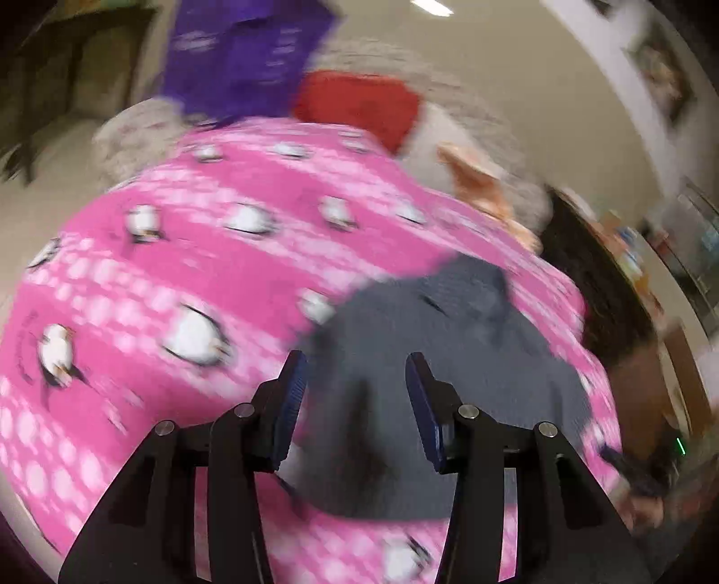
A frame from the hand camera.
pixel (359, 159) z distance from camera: 37.2 cm
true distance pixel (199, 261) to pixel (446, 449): 22.4 cm
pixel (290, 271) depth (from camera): 25.7 cm
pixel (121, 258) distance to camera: 16.6 cm
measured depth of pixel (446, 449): 6.6 cm
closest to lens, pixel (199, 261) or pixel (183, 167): Pixel (199, 261)
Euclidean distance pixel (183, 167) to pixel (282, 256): 16.6 cm
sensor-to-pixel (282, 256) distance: 26.0 cm
